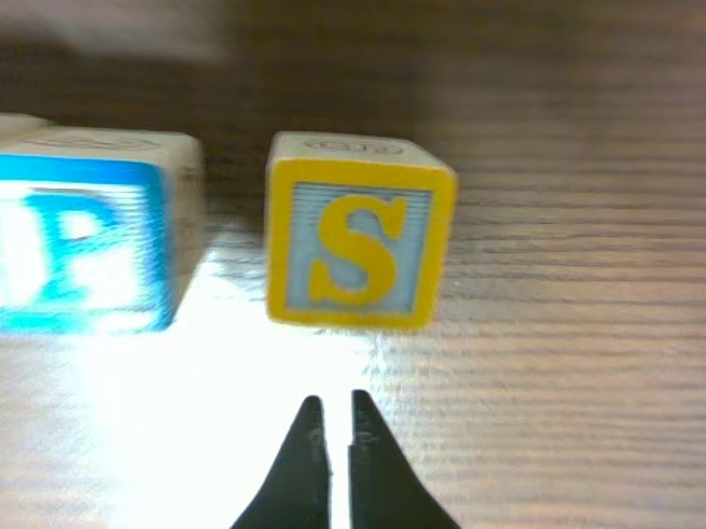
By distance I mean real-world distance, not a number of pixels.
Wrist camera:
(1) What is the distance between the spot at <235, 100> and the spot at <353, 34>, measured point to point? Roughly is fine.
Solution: Approximately 0.03 metres.
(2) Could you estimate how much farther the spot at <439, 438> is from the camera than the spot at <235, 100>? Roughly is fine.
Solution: Approximately 0.04 metres.
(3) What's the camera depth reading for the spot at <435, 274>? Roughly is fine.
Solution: Approximately 0.09 metres.
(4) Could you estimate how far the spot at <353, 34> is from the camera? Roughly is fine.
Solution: Approximately 0.10 metres.
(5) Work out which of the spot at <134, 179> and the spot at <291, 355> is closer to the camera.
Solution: The spot at <134, 179>.
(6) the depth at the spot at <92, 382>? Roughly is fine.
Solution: Approximately 0.12 metres.
